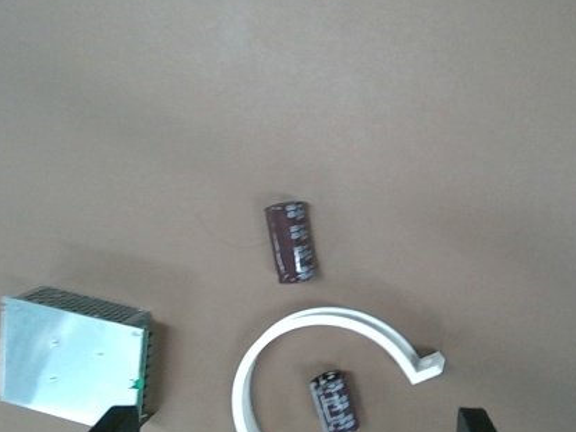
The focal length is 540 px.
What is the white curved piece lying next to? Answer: It is curved around one of the dark cylinders, which lies just inside its arc.
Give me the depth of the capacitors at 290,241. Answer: around 41.3 cm
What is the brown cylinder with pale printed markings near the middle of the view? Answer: It looks like an electrolytic capacitor.
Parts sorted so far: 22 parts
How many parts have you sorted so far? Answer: I have sorted 22 parts so far.
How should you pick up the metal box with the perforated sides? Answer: Grip opposite sides firmly and lift slowly.
